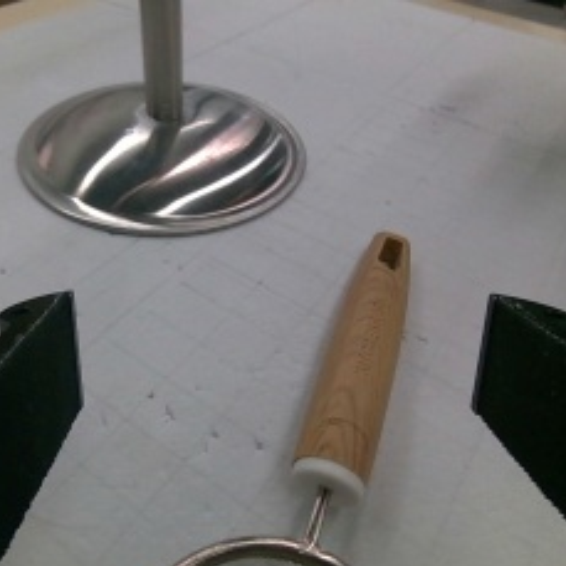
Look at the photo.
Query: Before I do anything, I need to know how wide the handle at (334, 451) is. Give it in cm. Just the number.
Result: 2.2
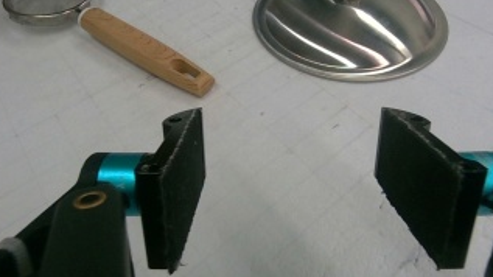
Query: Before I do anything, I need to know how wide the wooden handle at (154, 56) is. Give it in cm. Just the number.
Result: 2.0
